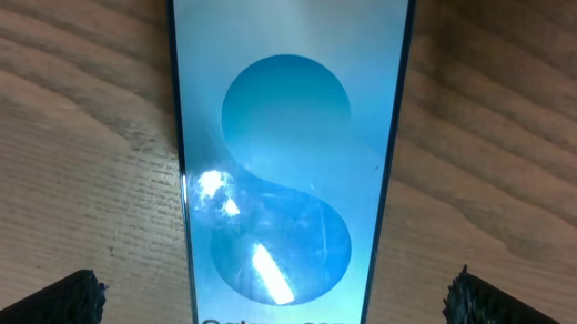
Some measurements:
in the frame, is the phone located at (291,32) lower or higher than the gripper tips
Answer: higher
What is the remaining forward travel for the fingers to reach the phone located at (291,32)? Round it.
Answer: ~5 centimetres
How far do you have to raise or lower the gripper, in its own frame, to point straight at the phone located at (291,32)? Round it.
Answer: up 6 centimetres
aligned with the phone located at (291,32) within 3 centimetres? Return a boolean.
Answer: false
